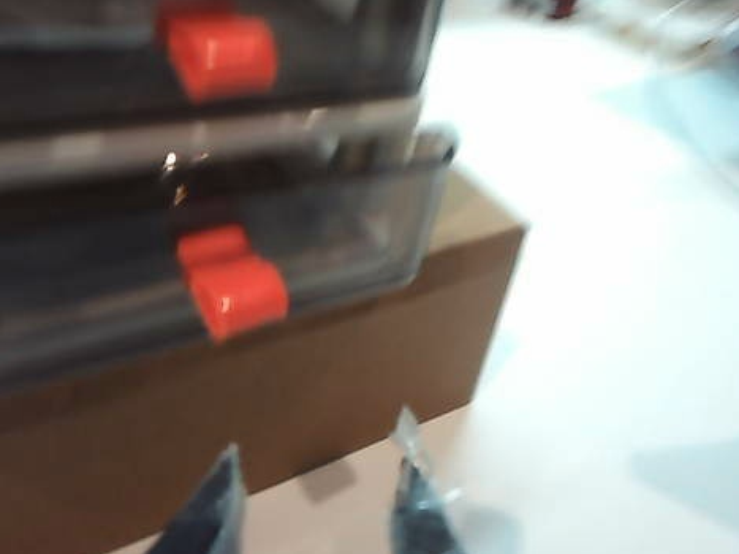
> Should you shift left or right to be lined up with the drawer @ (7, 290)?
left
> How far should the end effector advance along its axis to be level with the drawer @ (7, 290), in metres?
approx. 0.059 metres
